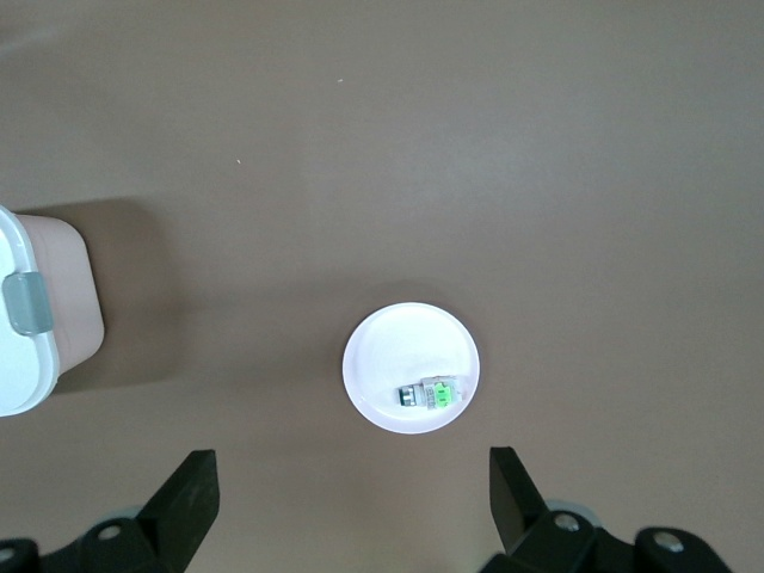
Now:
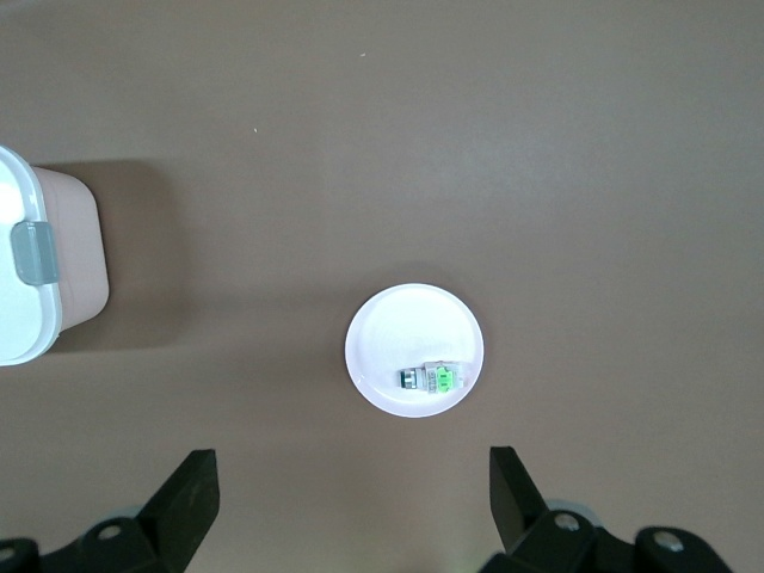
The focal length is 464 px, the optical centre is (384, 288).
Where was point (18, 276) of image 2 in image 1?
[13, 328]
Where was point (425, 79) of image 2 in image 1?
[403, 100]
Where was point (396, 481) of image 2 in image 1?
[402, 496]
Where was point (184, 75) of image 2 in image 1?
[164, 112]
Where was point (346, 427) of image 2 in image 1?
[349, 447]
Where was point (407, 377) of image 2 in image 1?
[406, 395]
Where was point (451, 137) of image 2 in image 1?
[433, 156]
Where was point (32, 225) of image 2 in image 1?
[23, 276]
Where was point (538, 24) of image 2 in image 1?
[511, 39]
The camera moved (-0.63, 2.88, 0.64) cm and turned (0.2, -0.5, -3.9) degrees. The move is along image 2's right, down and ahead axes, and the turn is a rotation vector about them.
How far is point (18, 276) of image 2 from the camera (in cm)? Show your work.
Same point in image 1: (13, 328)
Lens distortion: small
Corrected for the turn = (13, 328) rotated by (-0.2, 0.5, 3.9) degrees = (18, 304)
Disparity in y = 304 − 276 = 28 px
Pixels from centre = 304 − 288 = 16 px
Depth = (focal length × move down − pixels from centre × move ahead) ÷ disparity = (464 × 2.88 − 16 × 0.64) ÷ 28 = (1336.32 − 10.24) ÷ 28 = 1326.08 ÷ 28 = 47.4 cm
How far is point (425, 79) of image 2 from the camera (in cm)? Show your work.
Same point in image 1: (403, 100)
Lens distortion: small
Corrected for the turn = (403, 100) rotated by (-0.2, 0.5, 3.9) degrees = (420, 104)
Disparity in y = 104 − 79 = 25 px
Pixels from centre = 104 − 288 = -184 px
Depth = (focal length × move down − pixels from centre × move ahead) ÷ disparity = (464 × 2.88 − (-184) × 0.64) ÷ 25 = (1336.32 − (-117.76)) ÷ 25 = 1454.08 ÷ 25 = 58.2 cm
